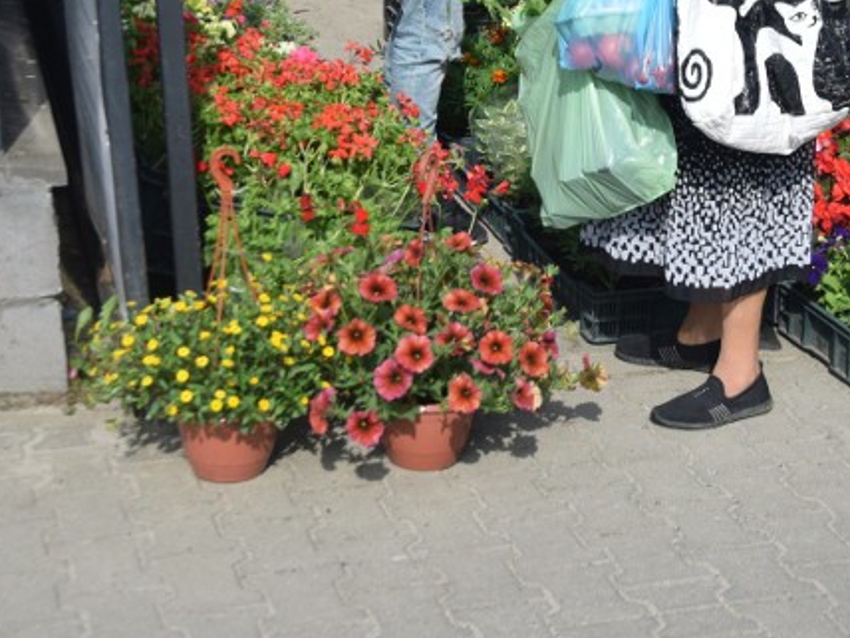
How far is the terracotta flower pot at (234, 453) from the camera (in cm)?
390.0
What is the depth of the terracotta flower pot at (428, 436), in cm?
398.0
